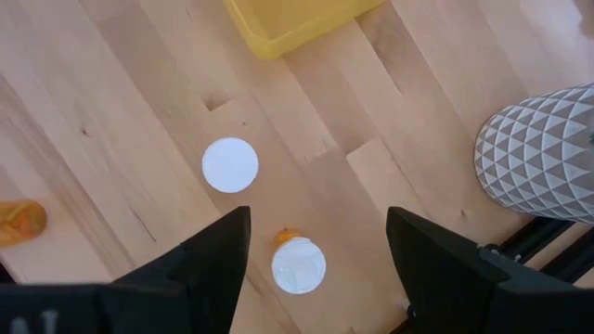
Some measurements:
Q1. The orange bottle seen at (23, 216) on the left side of the tool?
A1. Yes

Q2. What forward advance puts the fingertips level with the orange bottle seen at (23, 216)? Reply in plain English.
A2. 0.126 m or so.

Q3. Tell me the sideways offset of the white cap seen at (229, 158) relative to the end effector. Reply in plain English.
A3. Approximately 0.064 m to the left.

Q4. Along the tool's pointing axis, how far past the tip is the white cap seen at (229, 158)? Reply in plain English.
A4. Around 0.132 m to go.

